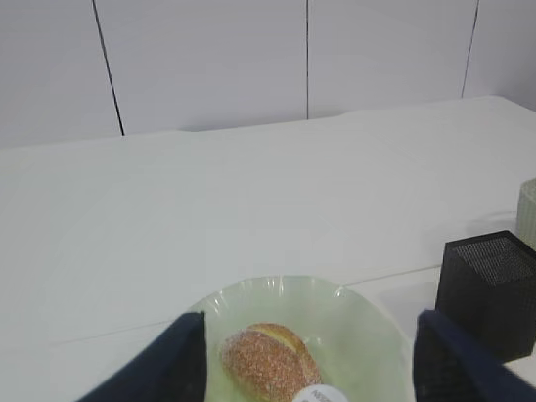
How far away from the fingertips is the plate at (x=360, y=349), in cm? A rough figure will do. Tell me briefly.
36 cm.
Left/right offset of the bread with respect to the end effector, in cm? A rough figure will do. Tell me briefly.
Just about 3 cm left.
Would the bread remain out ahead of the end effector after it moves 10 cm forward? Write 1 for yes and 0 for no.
1
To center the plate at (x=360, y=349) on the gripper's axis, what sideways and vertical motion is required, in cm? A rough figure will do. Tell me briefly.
Go 5 cm right and 21 cm down.
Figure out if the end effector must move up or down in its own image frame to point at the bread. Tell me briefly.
Needs to go down.
